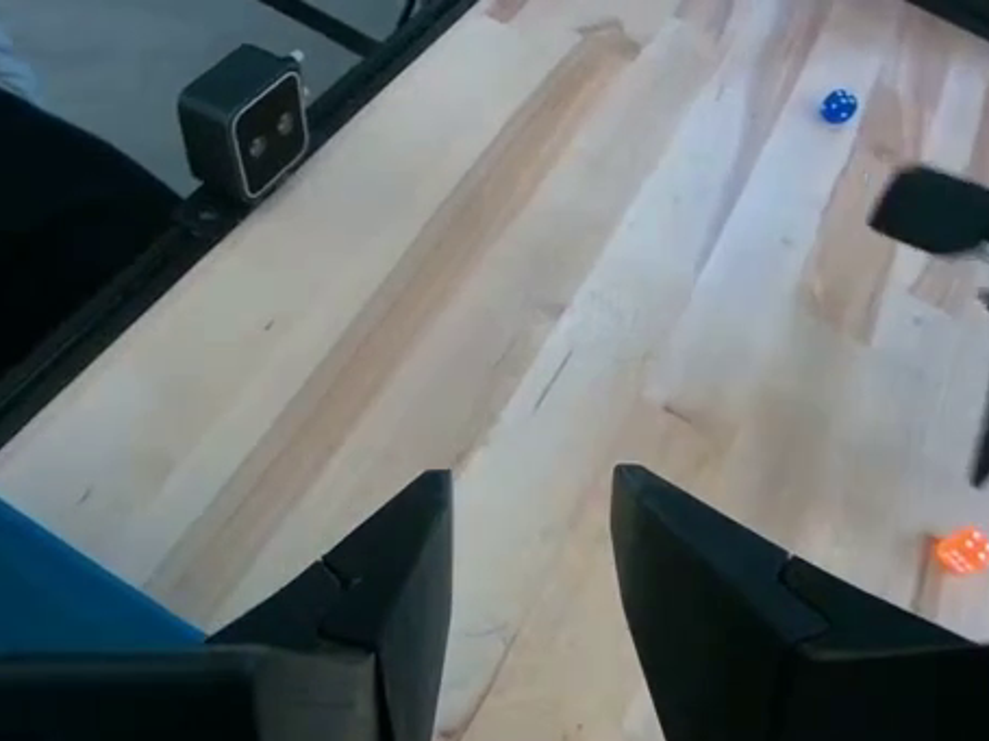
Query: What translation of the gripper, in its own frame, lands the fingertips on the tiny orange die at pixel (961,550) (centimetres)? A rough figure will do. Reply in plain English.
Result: The move that takes the tool tip to the tiny orange die at pixel (961,550), in its own frame, is 19 cm right, 11 cm down and 15 cm forward.
